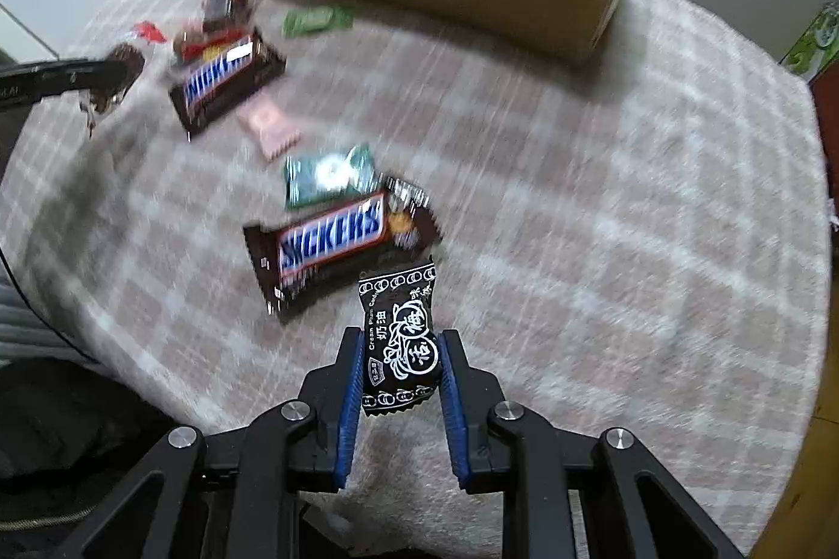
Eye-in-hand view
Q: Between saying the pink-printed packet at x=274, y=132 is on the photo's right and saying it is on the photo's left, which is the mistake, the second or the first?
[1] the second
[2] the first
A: 2
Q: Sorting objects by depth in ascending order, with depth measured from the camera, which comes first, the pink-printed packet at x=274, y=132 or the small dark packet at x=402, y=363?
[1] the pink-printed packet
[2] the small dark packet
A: 2
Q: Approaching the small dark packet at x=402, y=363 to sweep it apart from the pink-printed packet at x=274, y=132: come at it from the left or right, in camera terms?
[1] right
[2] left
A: 2
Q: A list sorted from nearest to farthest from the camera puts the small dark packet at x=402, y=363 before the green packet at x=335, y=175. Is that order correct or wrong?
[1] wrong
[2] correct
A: 2
